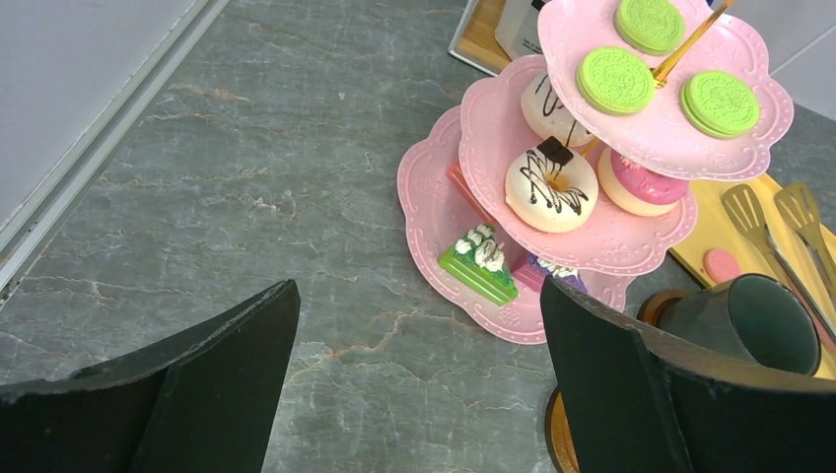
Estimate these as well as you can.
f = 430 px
How far are the fingers' ends from the dark-green mug? Roughly is fine. Answer in a sentence.
The gap from the gripper tips to the dark-green mug is around 38 centimetres.

